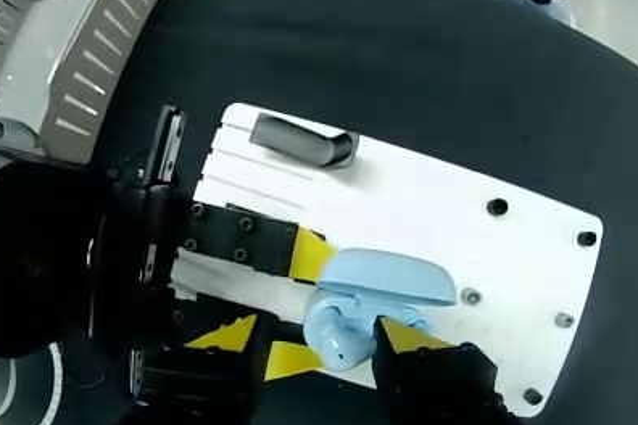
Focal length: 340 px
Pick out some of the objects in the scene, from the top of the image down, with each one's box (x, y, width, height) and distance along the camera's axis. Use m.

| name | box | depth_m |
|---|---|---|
| white board | [174, 105, 429, 312] | 0.197 |
| dark gray plastic handle | [250, 113, 109, 56] | 0.204 |

